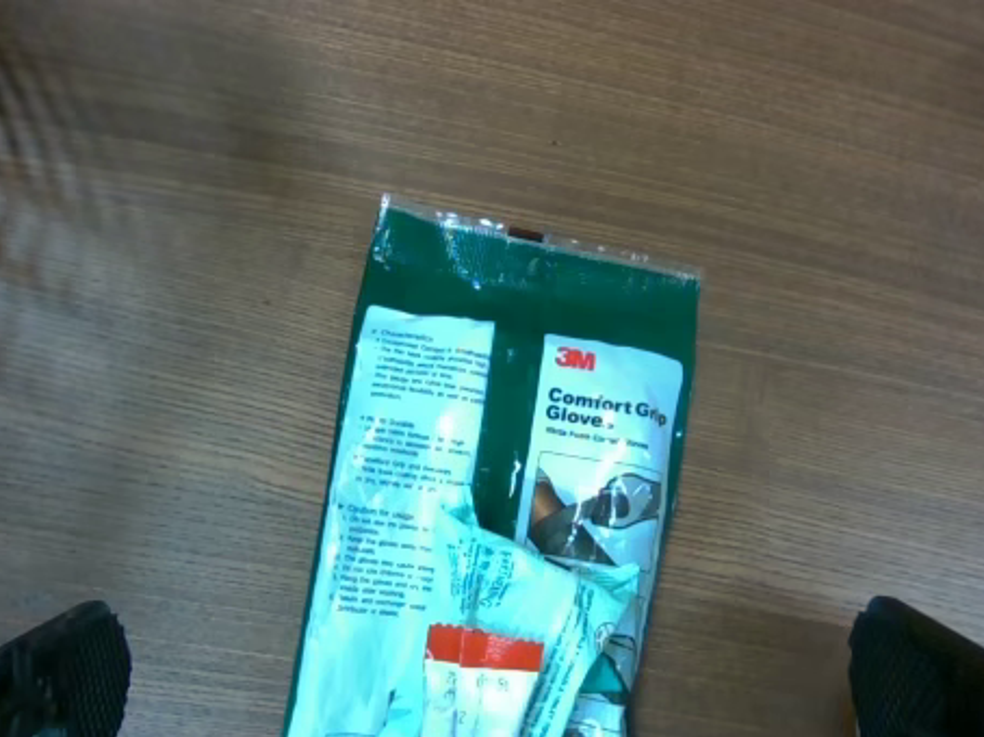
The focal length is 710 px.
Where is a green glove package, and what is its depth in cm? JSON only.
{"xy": [508, 447], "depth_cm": 26.7}
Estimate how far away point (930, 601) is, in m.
0.297
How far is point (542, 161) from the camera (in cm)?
30.4
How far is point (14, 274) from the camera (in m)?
0.266
